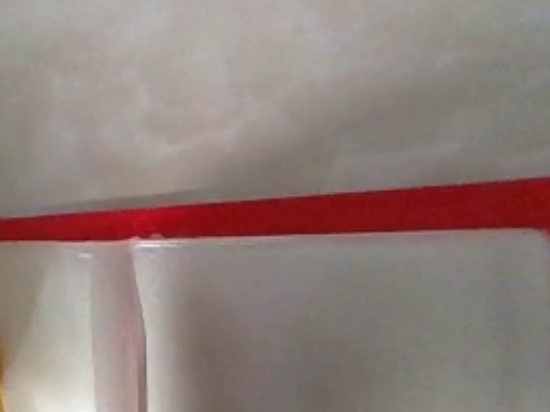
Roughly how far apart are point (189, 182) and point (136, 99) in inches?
0.80

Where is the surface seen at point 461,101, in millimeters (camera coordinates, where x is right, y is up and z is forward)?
(25, 15, 120)

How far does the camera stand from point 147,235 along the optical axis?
6.04 inches

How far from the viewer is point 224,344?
0.471 feet

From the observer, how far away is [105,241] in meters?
0.16

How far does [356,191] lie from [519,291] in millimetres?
27

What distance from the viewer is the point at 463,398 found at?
12.2 cm

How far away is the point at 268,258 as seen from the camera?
13.9 cm

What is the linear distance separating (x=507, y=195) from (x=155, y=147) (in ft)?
0.21

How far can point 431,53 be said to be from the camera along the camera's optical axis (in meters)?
0.12

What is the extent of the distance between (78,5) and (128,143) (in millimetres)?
32

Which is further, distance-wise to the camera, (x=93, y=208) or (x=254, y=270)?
(x=93, y=208)

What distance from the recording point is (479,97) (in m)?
0.12

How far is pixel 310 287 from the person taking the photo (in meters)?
0.14

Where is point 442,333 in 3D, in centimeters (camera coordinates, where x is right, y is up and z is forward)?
(2.3, -1.8, 12.3)

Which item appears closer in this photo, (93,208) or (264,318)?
(264,318)

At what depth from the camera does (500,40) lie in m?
0.12

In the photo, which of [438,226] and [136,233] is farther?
[136,233]

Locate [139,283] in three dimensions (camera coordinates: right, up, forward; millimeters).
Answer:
(-26, -15, 154)

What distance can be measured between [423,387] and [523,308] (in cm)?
1.9
